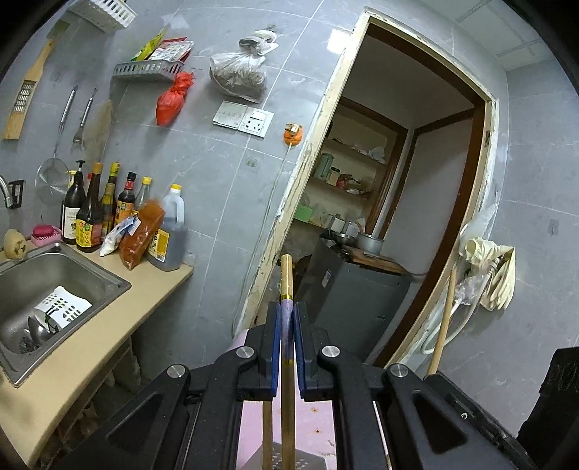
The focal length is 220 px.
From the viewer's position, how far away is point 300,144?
608 millimetres

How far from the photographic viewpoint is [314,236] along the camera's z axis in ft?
6.490

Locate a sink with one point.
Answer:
[54, 289]

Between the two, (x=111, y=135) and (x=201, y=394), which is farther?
(x=111, y=135)

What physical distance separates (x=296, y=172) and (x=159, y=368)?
1.019 m

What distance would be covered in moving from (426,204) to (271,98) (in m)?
1.210

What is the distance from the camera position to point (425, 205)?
4.143ft

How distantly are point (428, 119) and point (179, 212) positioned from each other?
1948 millimetres

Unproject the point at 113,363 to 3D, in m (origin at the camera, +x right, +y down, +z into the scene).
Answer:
(-0.617, 0.398, 0.543)

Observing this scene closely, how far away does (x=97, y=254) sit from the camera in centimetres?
49.7

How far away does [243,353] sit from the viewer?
3.04 inches

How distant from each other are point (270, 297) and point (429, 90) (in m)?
2.165

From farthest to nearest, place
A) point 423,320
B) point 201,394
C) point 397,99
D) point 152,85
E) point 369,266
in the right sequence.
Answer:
point 397,99
point 369,266
point 423,320
point 152,85
point 201,394

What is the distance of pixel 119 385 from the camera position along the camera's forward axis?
0.724 m

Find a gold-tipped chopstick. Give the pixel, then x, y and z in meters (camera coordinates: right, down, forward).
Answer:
(286, 274), at (0.000, 0.014, 0.137)

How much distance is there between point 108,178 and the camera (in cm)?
58.0

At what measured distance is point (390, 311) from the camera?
3.895 feet

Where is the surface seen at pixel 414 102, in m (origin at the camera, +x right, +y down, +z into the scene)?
(1.147, -1.348, 1.409)

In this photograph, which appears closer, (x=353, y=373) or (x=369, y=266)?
(x=353, y=373)
